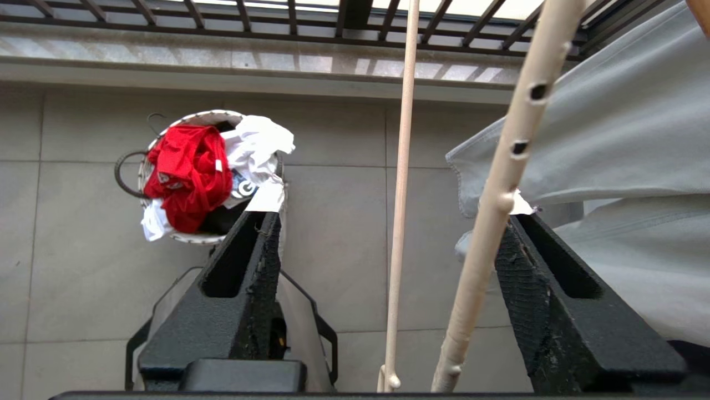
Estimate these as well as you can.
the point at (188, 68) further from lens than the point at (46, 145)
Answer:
nope
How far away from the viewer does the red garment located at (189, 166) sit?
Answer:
The picture puts the red garment located at (189, 166) at a depth of 2.8 feet.
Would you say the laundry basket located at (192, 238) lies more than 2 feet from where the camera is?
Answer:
yep
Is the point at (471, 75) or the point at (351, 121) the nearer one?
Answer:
Between the point at (471, 75) and the point at (351, 121), the one that comes first in depth is the point at (471, 75).
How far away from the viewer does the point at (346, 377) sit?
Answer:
The range from the camera to the point at (346, 377) is 4.2 feet.
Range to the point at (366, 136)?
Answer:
From the viewpoint of this photo, the point at (366, 136) is 4.3 feet away.
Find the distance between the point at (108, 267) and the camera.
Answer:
From where the picture was taken, the point at (108, 267) is about 4.0 feet away.
